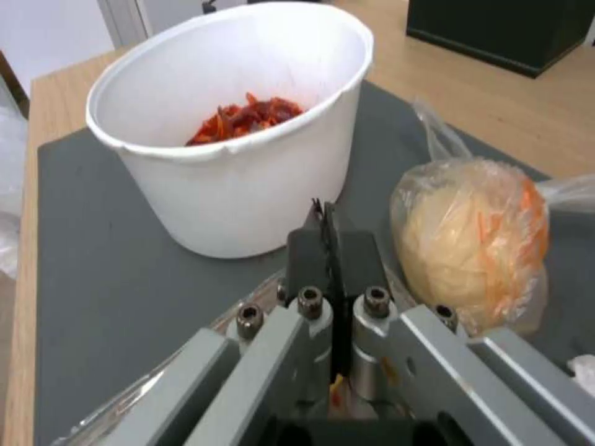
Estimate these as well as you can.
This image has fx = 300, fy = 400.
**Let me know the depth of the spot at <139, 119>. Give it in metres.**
Approx. 0.287 metres.

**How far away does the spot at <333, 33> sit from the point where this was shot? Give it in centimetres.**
Approx. 28.3 centimetres.

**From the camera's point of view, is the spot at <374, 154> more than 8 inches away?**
Yes.

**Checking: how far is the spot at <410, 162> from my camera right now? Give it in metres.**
Approx. 0.297 metres.

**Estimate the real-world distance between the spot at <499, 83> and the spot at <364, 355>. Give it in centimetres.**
Approx. 39.8 centimetres.

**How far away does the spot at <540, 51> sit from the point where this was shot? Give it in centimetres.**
Approx. 35.8 centimetres.

